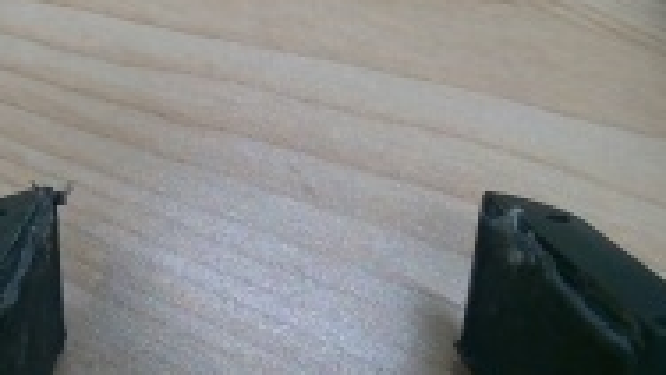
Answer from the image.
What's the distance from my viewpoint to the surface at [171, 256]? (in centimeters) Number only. 11.3
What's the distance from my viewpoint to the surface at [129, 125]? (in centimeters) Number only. 12.4
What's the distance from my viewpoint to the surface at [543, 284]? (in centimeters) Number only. 8.4
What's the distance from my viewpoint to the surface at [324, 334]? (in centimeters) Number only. 11.0
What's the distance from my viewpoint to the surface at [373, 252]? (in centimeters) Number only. 11.8
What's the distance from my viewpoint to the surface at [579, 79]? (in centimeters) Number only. 14.2
